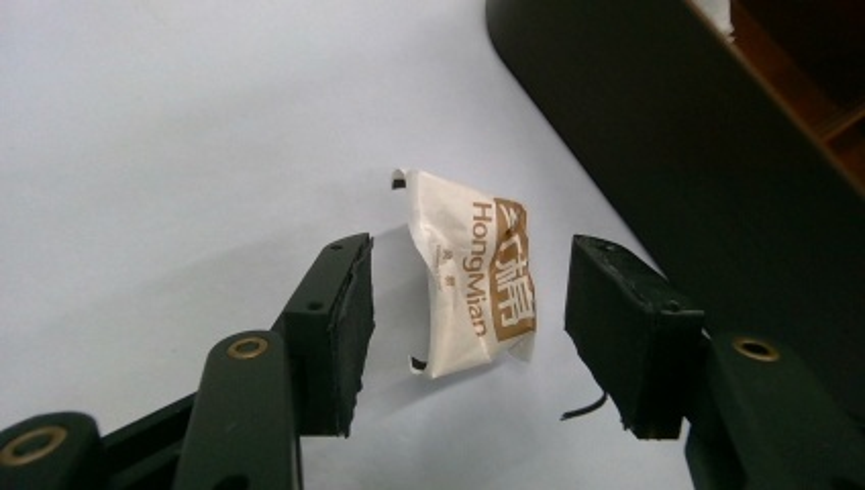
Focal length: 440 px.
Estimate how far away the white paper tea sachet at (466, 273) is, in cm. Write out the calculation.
Physical size ≈ 5.0 cm
Opposite edges: (457, 184), (477, 364)
Size in the image = √((477 - 457)² + (364 - 184)²) = 181 px
Depth = focal length · physical size / size in the image = 440 · 5.0 / 181 = 12.2 cm
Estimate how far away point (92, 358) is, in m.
0.112
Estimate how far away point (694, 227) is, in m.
0.129
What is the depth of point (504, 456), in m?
0.122
